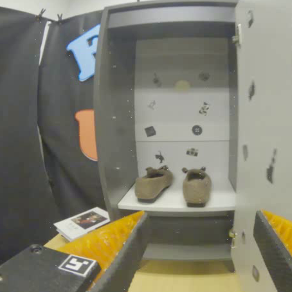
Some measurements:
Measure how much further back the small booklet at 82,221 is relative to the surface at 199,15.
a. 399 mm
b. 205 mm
a.
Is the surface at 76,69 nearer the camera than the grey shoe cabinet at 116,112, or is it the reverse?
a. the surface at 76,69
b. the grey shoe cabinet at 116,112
b.
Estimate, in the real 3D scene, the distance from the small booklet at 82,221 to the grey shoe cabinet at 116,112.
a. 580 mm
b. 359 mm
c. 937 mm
a.
